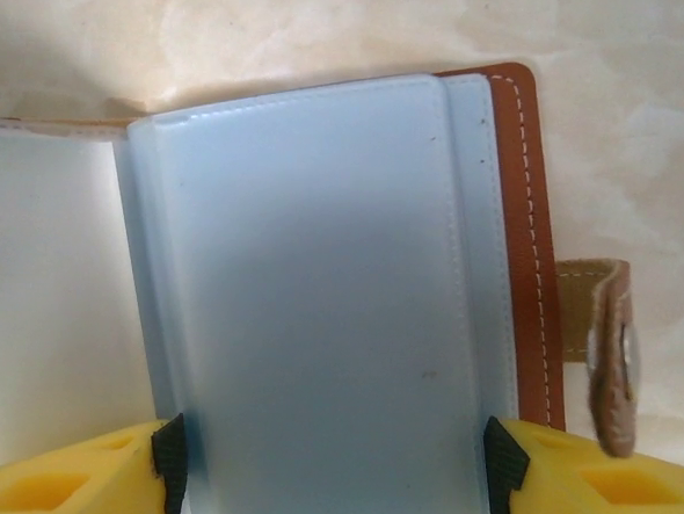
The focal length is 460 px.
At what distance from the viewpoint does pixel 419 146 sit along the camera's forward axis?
0.083 metres

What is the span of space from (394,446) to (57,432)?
0.062m

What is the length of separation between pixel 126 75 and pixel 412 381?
0.086 metres

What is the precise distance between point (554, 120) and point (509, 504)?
2.98 inches

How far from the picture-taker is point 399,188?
0.275 feet

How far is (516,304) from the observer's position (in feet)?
0.303

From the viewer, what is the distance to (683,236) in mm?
97

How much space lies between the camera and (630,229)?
97 mm

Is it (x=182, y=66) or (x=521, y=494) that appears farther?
(x=182, y=66)

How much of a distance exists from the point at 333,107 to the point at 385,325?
0.041 meters

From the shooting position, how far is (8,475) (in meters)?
0.066

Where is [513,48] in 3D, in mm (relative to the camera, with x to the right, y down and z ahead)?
(35, -43, 95)

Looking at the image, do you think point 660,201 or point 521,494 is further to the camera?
point 660,201

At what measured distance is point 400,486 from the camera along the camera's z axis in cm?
8.8

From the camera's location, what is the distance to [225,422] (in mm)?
87

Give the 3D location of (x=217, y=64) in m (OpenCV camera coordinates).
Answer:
(-0.026, -0.040, 0.096)

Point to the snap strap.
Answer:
[610,357]
